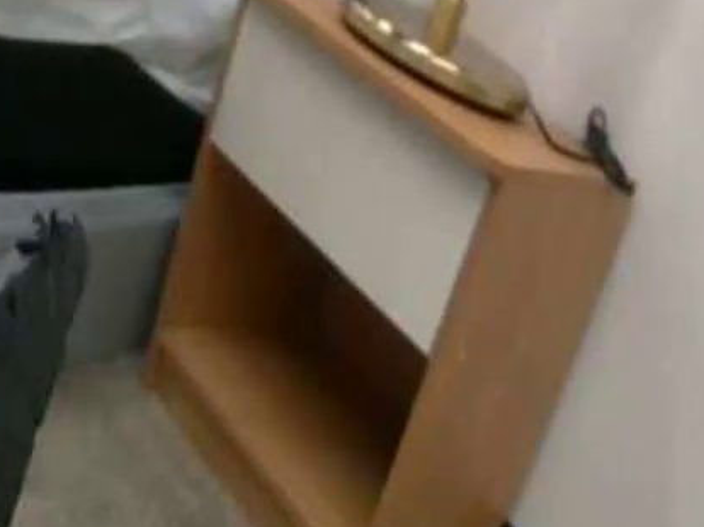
### Depth reading at point x=191, y=97?
1.037 m from the camera.

### how far away is point x=609, y=310 from point x=325, y=335
Looks like 0.422 m.

### What's the distance to point x=136, y=334 from the camera position?
It's 1.092 m away.

### What's the depth of point x=587, y=344 in this frame?
Roughly 1.063 m.

### point x=325, y=335 further from lens than point x=619, y=101
Yes.

### Say the depth of point x=189, y=322.
The camera is 1.087 m from point x=189, y=322.

### distance camera point x=609, y=310
Looks like 1.039 m.

